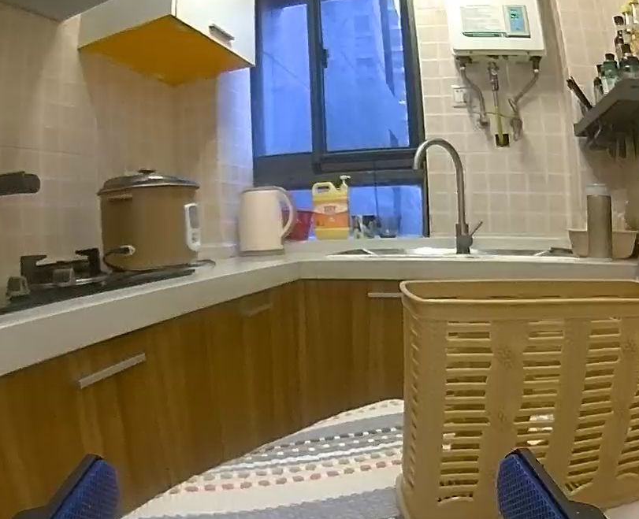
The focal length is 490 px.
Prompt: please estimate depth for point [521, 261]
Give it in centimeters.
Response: 114.3 centimeters

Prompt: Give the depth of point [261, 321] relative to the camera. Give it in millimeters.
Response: 1094 millimeters

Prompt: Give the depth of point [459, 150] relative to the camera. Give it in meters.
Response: 1.714 meters

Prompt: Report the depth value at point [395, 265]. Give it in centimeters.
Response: 122.5 centimeters

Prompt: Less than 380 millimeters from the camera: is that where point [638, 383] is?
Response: Yes

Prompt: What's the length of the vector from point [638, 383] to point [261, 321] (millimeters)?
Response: 910 millimeters

